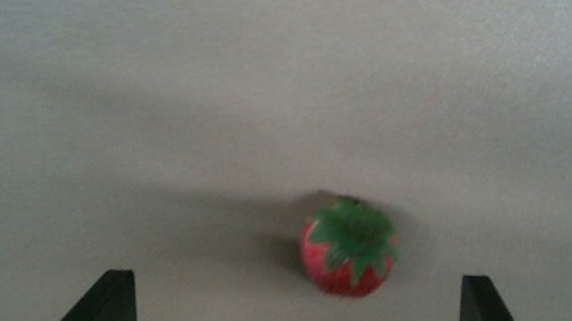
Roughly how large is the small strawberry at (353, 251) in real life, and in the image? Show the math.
Actual size ≈ 3.0 cm
Opposite edges: (304, 227), (389, 269)
Apparent size = √((389 - 304)² + (269 - 227)²) = 95 px
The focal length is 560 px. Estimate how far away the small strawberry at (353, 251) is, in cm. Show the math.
Distance = focal length · actual size / apparent size = 560 · 3.0 / 95 = 17.7 cm
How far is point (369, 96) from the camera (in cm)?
19.3
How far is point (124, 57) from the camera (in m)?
0.190
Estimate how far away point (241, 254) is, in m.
0.201
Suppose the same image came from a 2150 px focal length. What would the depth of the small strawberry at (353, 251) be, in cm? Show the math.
Distance = focal length · actual size / apparent size = 2150 · 3.0 / 95 = 67.9 cm
